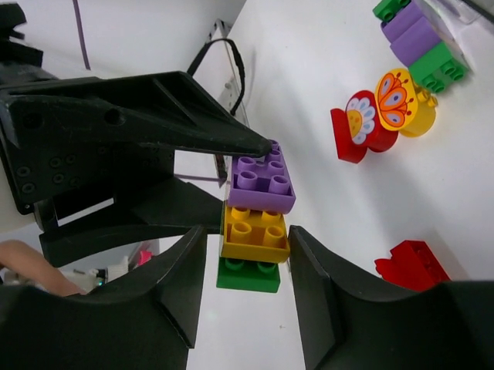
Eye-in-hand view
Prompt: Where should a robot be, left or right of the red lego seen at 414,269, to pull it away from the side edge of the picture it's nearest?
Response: Left.

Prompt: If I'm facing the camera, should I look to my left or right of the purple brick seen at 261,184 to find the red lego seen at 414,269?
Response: Left.

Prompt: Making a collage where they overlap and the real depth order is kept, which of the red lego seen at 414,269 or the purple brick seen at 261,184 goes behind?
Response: The red lego.

